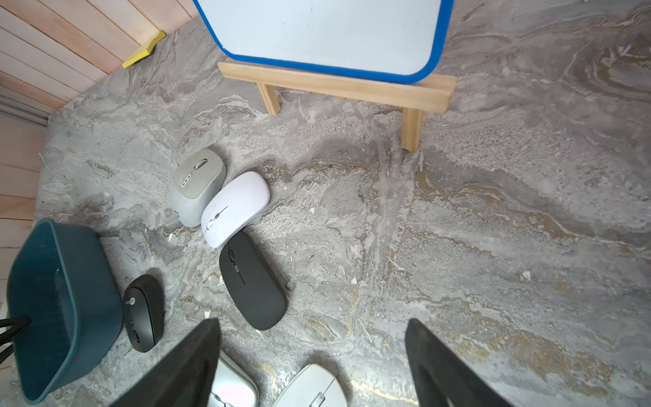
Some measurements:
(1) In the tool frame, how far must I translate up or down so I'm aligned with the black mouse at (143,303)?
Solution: The TCP, moving up or down in gripper coordinates to center on the black mouse at (143,303), needs to go 18.1 cm down.
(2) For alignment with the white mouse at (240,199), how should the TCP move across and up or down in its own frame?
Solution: In the gripper frame, pointing the fingers straight at the white mouse at (240,199) calls for a shift of 9.3 cm to the left and 4.0 cm down.
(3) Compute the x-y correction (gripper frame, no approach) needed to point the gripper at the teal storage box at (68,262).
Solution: The gripper should go 36.8 cm to the left and 14.1 cm down.
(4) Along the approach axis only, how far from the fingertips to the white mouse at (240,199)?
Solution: About 19.4 cm, forward only.
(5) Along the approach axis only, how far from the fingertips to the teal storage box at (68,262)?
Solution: About 20.1 cm, forward only.
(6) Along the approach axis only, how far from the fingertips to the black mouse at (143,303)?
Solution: About 16.7 cm, forward only.
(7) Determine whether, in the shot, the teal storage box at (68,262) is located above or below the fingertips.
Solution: In the shot, the teal storage box at (68,262) is above the fingertips.
